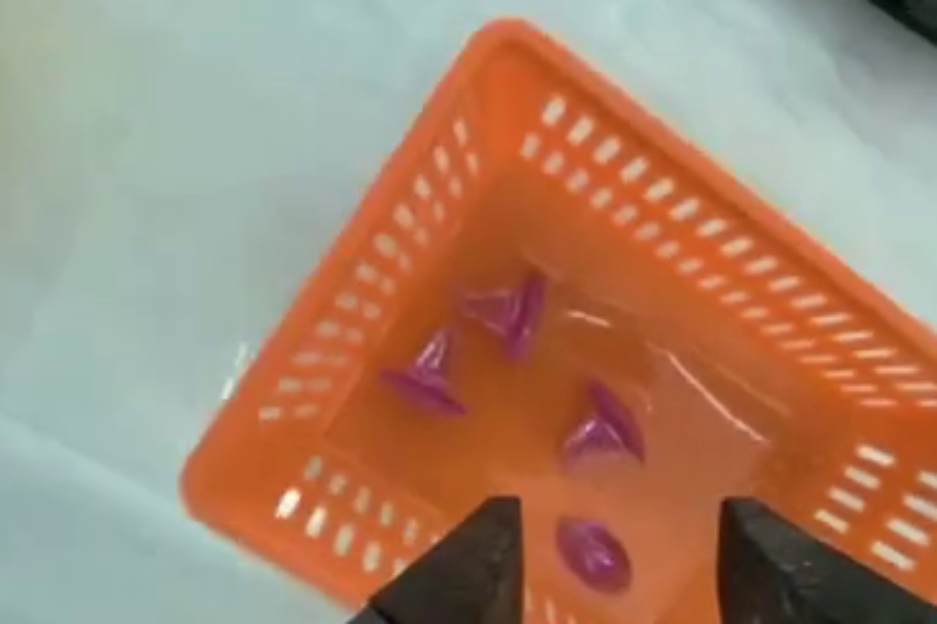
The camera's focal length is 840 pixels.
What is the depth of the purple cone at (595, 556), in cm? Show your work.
Real size ~ 2.7 cm
Edges: (561, 522), (626, 587)
Size in pixels = sqrt((626 - 561)**2 + (587 - 522)**2) = 92 px
Depth = focal length * real size / size in pixels = 840 * 2.7 / 92 = 24.7 cm
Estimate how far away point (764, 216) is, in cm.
16.7
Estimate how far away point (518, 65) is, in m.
0.161
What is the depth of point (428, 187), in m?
0.175
